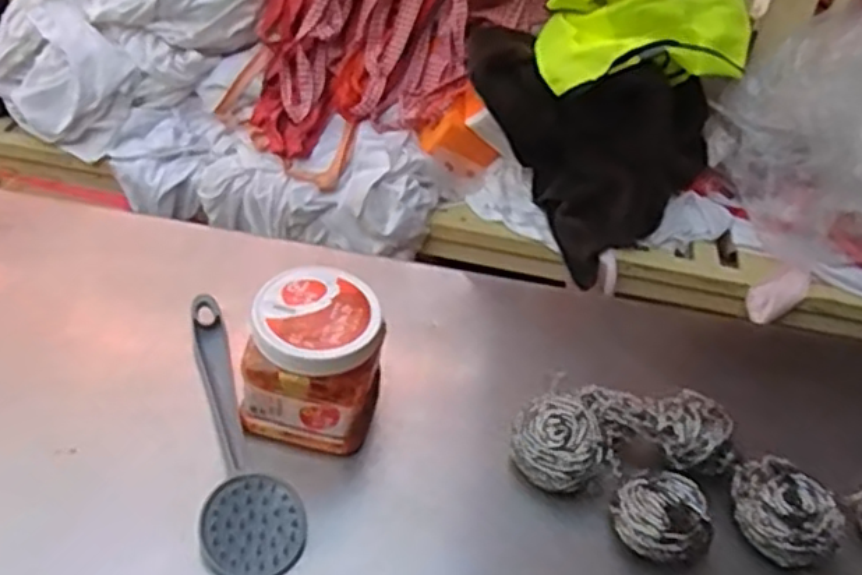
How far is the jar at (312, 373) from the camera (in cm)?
59.3
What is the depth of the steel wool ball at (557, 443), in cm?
57.9
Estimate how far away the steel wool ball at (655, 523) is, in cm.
54.4
